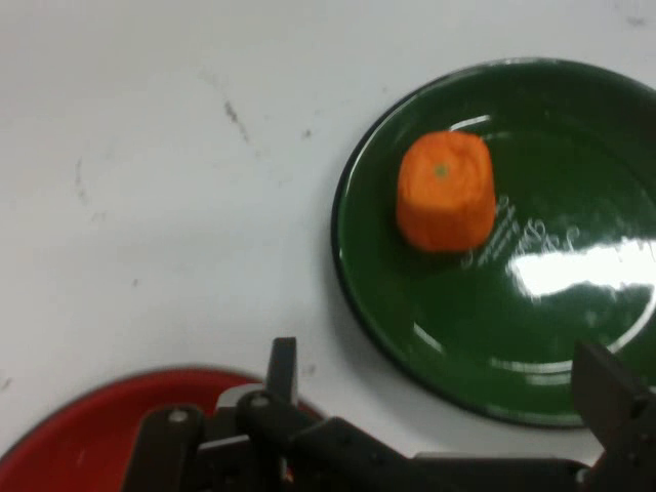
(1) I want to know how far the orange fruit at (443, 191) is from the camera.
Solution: 34.6 cm
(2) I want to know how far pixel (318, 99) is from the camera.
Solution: 44.9 cm
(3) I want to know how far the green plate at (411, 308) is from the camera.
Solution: 36.5 cm
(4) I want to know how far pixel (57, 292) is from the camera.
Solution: 41.2 cm
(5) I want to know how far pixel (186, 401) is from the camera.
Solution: 35.4 cm
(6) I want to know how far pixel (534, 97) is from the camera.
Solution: 40.4 cm
